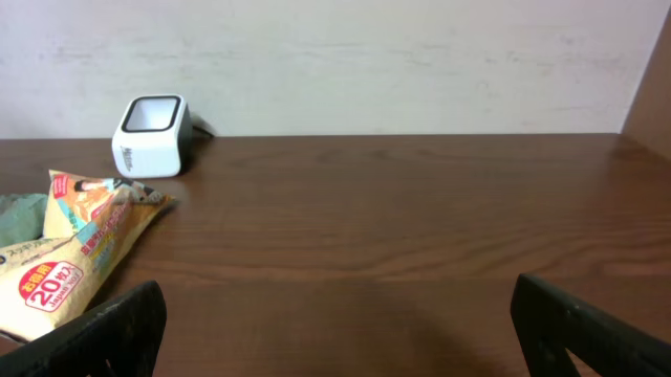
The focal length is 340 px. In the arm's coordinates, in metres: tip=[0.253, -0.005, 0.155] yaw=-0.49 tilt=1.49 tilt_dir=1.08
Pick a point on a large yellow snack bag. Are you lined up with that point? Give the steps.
Large yellow snack bag: pixel (49, 287)
Where the gripper would land if lowered vertically: below the picture
Gap right in the picture ≈ -0.215 m
Gap up in the picture ≈ 0.119 m
Picture right, in the arm's axes = (cos(yaw), sin(yaw)) = (cos(-0.49), sin(-0.49)) = (0.882, -0.471)
Picture up, in the arm's axes = (-sin(yaw), cos(yaw)) = (0.471, 0.882)
Move = gap right * picture right + gap up * picture up = -0.215 * (0.882, -0.471) + 0.119 * (0.471, 0.882) = (-0.134, 0.206) m
Target = tip + move = (0.253, -0.005) + (-0.134, 0.206) = (0.119, 0.201) m
Length of the move = sqrt((-0.134)^2 + 0.206^2) = 0.246 m
Lined up (within 0.02 m)? 0.246 >= 0.02, so no
